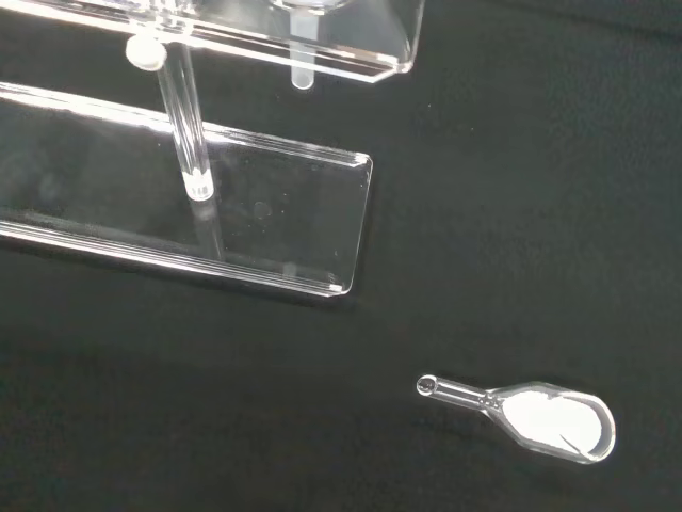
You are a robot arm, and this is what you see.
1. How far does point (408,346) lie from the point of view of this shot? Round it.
around 0.37 m
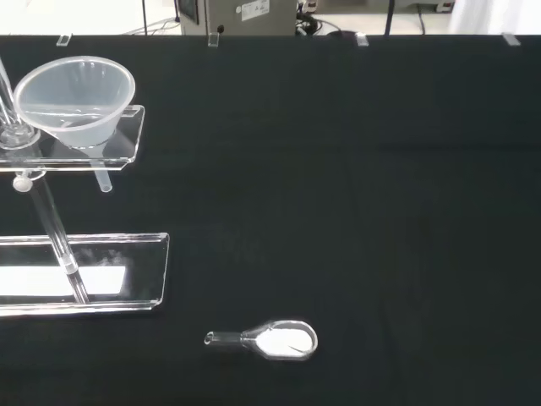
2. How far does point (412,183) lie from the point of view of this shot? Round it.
around 0.67 m
